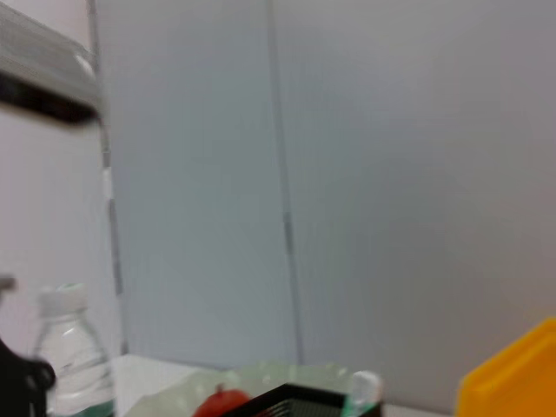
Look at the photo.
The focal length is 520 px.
(1) Please verify whether the lens is less than 250 mm from the bottle at (74, 356). (yes/no)
Solution: No
(2) The spot at pixel (176, 222) or the spot at pixel (372, 239): which one is farther away from the camera?
Solution: The spot at pixel (176, 222)
(3) From the camera's point of view, which is nearer: the spot at pixel (120, 317) or the spot at pixel (327, 211)?
Solution: The spot at pixel (327, 211)
(4) What's the 3D distance the spot at pixel (120, 317) to the spot at pixel (327, 211)?
Solution: 494 mm
(5) Which of these two is further from the camera: the spot at pixel (59, 133), the spot at pixel (314, 47)?
Solution: The spot at pixel (59, 133)
